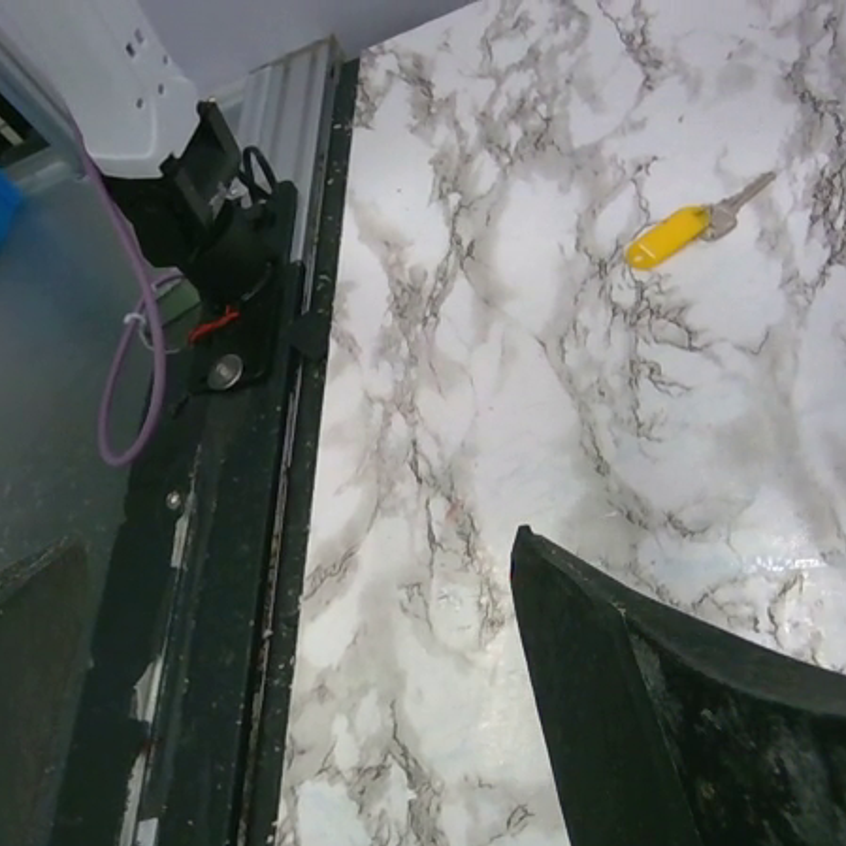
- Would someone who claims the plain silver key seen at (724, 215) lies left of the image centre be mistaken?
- yes
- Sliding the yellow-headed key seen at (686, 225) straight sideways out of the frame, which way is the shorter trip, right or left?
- right
